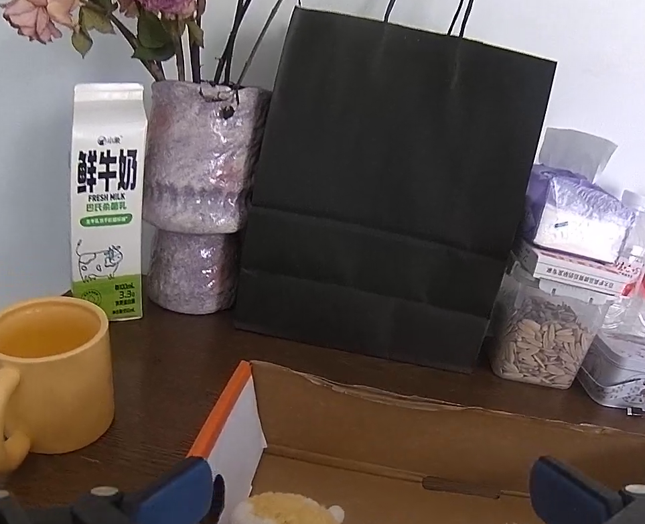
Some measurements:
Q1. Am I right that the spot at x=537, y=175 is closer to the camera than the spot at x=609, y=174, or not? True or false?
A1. true

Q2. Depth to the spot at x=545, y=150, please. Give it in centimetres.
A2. ~51 centimeters

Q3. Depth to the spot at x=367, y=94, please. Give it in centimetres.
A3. ~45 centimeters

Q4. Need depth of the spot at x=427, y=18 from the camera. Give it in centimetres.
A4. ~50 centimeters

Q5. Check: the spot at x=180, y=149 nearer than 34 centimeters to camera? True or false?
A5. false

